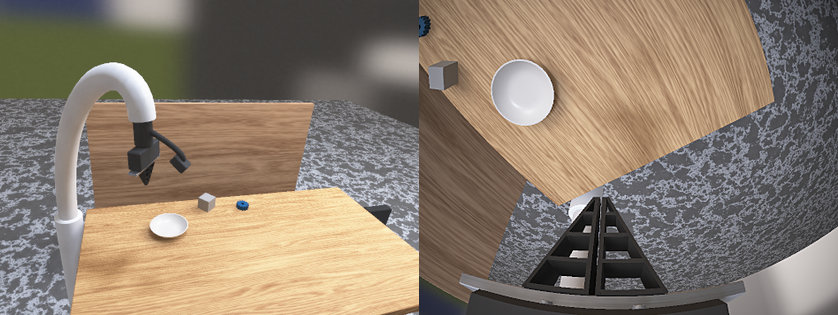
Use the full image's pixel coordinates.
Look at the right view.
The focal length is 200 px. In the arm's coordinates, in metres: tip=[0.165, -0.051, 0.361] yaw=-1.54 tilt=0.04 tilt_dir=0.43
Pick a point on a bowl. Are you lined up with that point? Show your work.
Bowl: at (522, 92)
Where the gripper would land: (614, 79)
Offset right in the image ≈ -0.175 m
Offset up in the image ≈ -0.011 m
Image right, in the arm's axes = (cos(yaw), sin(yaw)) = (cos(-1.54), sin(-1.54)) = (0.031, -1.000)
Image up, in the arm's axes = (-sin(yaw), cos(yaw)) = (1.000, 0.031)
Move = offset right * image right + offset up * image up = -0.175 * (0.031, -1.000) + (-0.011) * (1.000, 0.031) = (-0.016, 0.175) m
New position = tip + move = (0.165, -0.051) + (-0.016, 0.175) = (0.149, 0.124) m
Distance to move = sqrt((-0.016)^2 + 0.175^2) = 0.176 m
Lined up (within 0.02 m)? 0.176 >= 0.02, so no
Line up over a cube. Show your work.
Cube: at (443, 74)
Where the gripper would land: (614, 79)
Offset right in the image ≈ -0.325 m
Offset up in the image ≈ 0.070 m
Image right, in the arm's axes = (cos(yaw), sin(yaw)) = (cos(-1.54), sin(-1.54)) = (0.031, -1.000)
Image up, in the arm's axes = (-sin(yaw), cos(yaw)) = (1.000, 0.031)
Move = offset right * image right + offset up * image up = -0.325 * (0.031, -1.000) + 0.070 * (1.000, 0.031) = (0.060, 0.327) m
New position = tip + move = (0.165, -0.051) + (0.060, 0.327) = (0.225, 0.276) m
Distance to move = sqrt(0.060^2 + 0.327^2) = 0.332 m
Lined up before the move (within 0.02 m)? 0.332 >= 0.02, so no
